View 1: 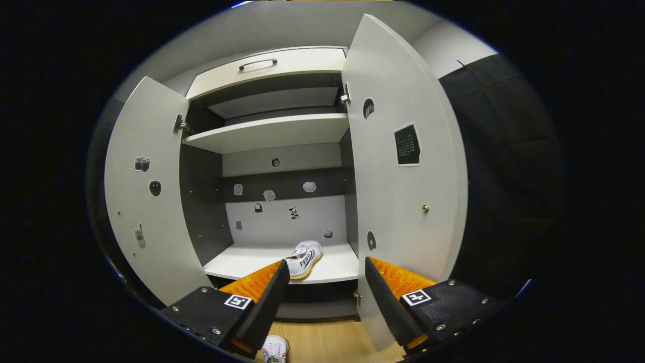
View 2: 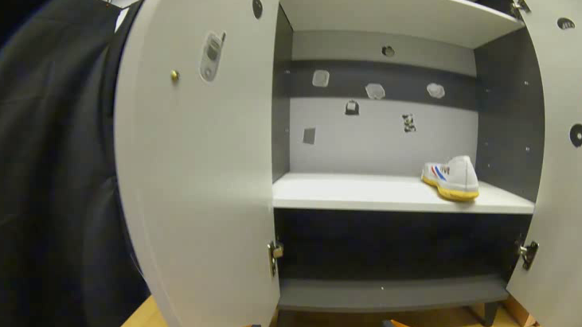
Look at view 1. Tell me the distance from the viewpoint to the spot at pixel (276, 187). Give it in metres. 0.599 m
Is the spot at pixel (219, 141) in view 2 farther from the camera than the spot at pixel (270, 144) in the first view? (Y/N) N
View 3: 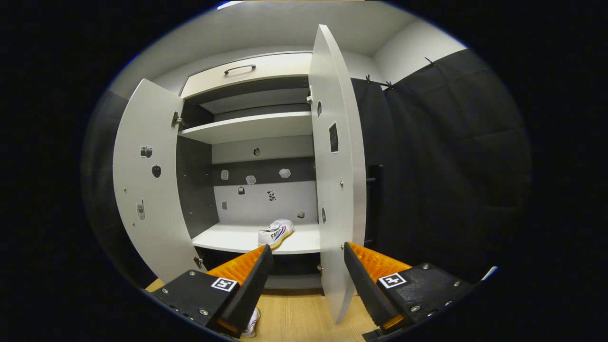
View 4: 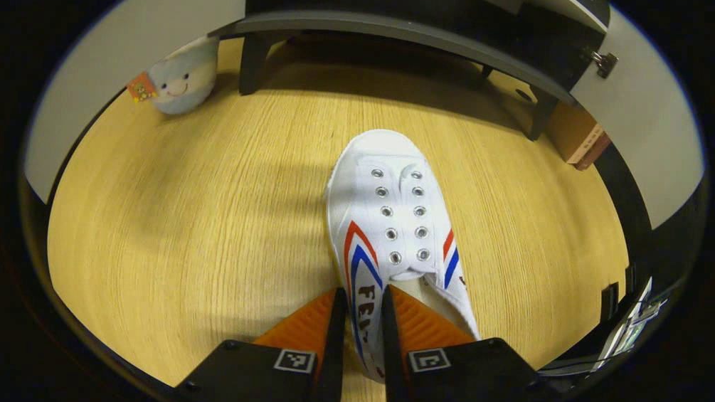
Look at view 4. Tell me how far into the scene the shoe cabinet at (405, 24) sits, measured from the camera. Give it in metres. 0.159 m
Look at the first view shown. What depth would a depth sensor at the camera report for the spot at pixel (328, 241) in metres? 0.618 m
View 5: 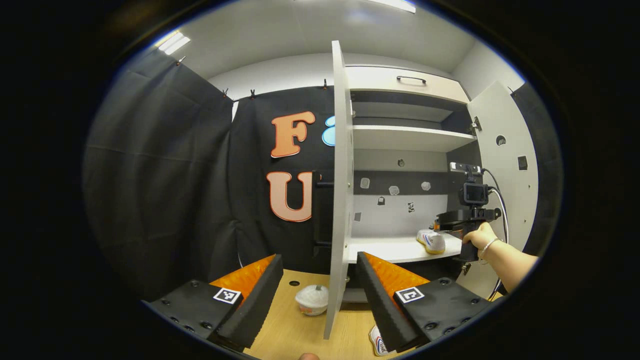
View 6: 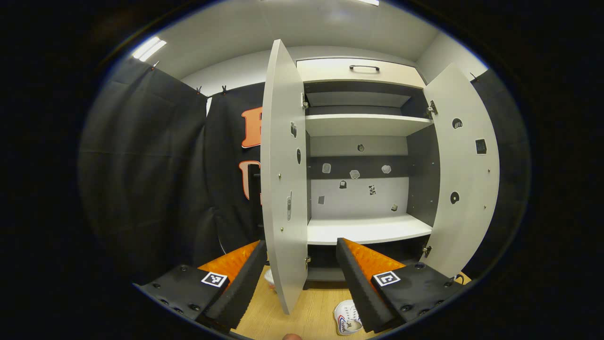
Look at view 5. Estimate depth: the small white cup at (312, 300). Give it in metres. 0.360 m
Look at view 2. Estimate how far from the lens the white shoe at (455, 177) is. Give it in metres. 0.308 m
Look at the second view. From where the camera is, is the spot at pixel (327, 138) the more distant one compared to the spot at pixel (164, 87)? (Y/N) Y
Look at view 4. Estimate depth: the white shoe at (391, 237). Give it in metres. 0.150 m
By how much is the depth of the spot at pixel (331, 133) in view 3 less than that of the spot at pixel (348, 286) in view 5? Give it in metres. 0.278 m
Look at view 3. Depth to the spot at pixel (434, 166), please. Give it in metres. 0.624 m
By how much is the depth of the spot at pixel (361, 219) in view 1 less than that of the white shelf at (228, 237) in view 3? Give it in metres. 0.163 m
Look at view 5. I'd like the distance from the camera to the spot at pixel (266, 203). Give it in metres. 0.923 m
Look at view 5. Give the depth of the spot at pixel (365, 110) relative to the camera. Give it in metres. 0.583 m
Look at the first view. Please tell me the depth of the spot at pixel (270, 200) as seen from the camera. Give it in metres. 0.597 m
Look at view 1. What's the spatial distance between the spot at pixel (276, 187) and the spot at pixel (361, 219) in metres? 0.393 m
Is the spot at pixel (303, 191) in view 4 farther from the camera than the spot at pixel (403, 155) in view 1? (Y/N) Y
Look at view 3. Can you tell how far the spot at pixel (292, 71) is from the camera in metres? 0.396 m
